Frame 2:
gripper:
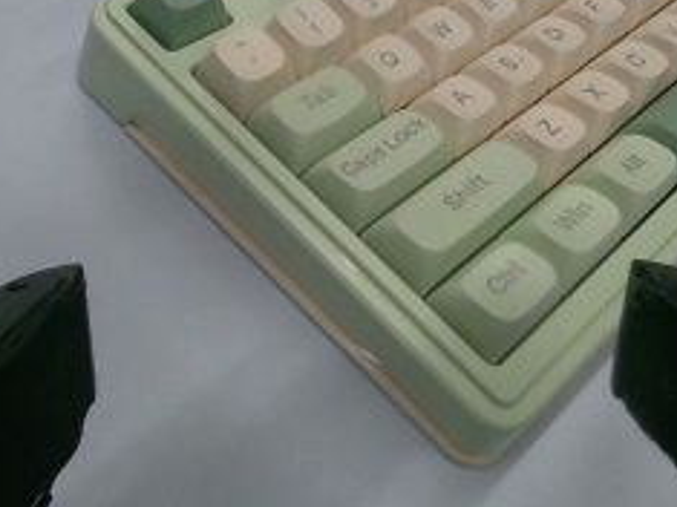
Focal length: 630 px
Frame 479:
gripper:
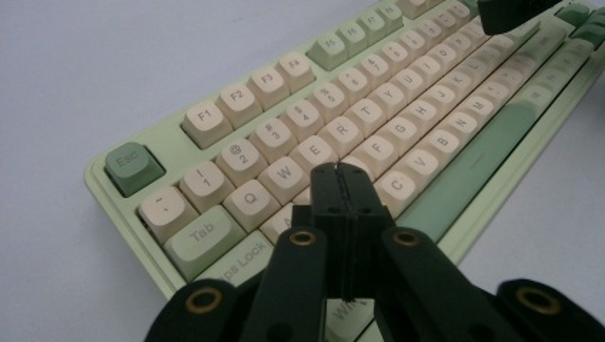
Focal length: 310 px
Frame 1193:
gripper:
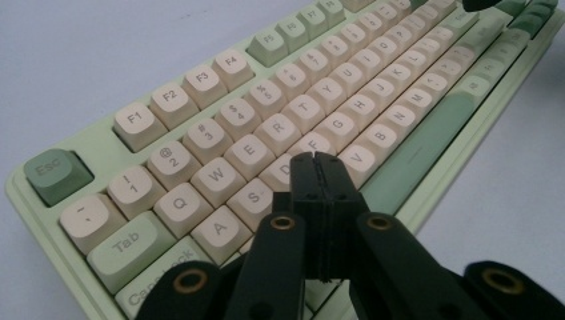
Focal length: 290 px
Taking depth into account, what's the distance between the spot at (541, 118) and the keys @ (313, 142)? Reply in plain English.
approx 0.172m
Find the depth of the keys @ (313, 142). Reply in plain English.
About 0.138m.
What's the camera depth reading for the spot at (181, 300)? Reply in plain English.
The depth is 0.052m.
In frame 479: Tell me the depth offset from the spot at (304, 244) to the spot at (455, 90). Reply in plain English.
The gap is 0.110m.
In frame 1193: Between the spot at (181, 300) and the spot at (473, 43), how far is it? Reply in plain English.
Straight line: 0.225m.
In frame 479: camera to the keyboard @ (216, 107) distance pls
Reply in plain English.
Somewhere near 0.146m.
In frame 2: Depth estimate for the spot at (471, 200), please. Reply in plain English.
Depth: 0.133m.
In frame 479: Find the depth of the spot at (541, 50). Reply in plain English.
Looks like 0.201m.
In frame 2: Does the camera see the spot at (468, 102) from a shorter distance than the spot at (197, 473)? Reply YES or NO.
NO
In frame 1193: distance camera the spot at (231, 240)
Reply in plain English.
It's 0.111m away.
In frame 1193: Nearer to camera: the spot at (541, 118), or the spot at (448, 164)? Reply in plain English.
The closer one is the spot at (448, 164).
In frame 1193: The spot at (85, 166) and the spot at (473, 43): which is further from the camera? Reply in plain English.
The spot at (473, 43) is further away.
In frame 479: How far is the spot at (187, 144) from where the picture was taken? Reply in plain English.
Roughly 0.146m from the viewpoint.
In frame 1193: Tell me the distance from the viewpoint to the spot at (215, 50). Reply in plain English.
The spot at (215, 50) sits about 0.218m away.
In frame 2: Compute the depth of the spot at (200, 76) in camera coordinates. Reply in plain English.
I'd say 0.145m.
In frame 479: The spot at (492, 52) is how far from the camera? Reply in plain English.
0.197m, roughly.
